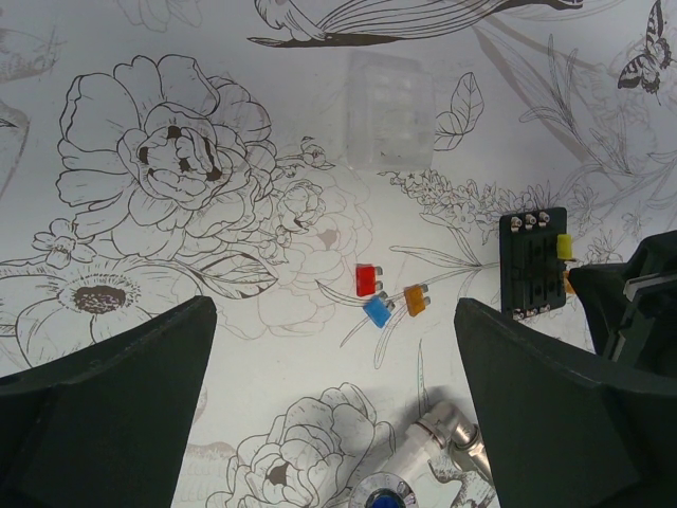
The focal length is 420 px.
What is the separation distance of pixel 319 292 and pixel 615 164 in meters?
0.300

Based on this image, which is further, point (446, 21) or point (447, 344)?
point (447, 344)

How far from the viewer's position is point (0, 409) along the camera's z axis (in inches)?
2.23

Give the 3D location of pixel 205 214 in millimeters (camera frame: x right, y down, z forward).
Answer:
(-73, -22, 226)

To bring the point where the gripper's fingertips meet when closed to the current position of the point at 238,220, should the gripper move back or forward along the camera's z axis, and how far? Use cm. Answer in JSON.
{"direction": "forward", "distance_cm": 8.4}

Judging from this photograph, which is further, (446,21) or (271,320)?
(446,21)

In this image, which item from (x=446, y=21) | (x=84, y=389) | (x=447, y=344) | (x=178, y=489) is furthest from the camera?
(x=447, y=344)

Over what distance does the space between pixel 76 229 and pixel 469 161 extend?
24.8cm

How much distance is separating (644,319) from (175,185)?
0.784 ft

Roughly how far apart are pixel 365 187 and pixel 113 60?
15.2 cm

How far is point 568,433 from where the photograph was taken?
77mm

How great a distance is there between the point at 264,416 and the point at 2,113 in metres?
0.207

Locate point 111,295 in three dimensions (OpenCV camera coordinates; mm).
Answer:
(-117, 21, 211)

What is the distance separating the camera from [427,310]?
11.73 inches

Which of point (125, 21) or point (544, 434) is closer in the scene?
point (544, 434)

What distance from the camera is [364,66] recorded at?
0.254m

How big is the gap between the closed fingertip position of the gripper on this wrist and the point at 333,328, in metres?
0.122

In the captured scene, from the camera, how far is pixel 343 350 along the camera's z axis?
27.3 cm

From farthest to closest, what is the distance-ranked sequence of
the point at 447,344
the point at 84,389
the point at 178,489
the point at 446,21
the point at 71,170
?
1. the point at 447,344
2. the point at 446,21
3. the point at 178,489
4. the point at 71,170
5. the point at 84,389

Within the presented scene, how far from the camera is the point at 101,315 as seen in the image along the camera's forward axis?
21.0cm

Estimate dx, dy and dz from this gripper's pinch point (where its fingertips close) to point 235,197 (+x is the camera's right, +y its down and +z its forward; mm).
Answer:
(-52, -50, 82)

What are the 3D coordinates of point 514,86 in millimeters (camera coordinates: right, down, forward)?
(131, -126, 307)

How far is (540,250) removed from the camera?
311 mm

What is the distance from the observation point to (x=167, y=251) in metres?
0.220

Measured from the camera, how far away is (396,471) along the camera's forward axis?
277mm

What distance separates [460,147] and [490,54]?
0.233 ft

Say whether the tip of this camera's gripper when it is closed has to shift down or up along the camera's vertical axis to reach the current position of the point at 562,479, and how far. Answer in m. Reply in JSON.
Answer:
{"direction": "down", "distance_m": 0.026}
